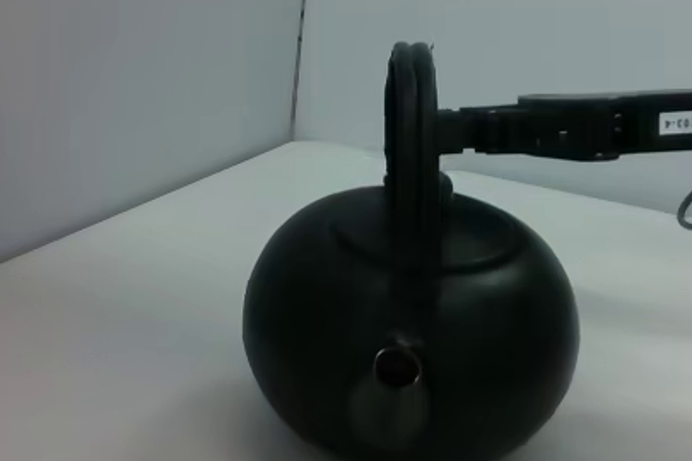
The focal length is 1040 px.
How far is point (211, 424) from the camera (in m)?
0.43
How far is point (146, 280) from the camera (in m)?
0.56
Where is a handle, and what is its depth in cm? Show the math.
Location: (410, 82)
Endpoints: (408, 44), (416, 268)
Size in the image = sqrt((416 - 408)^2 + (268 - 44)^2) = 224 px
True size ≈ 8.2 cm
Depth = focal length * true size / size in the image = 1040 * 8.2 / 224 = 38.1 cm
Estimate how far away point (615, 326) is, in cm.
56.2
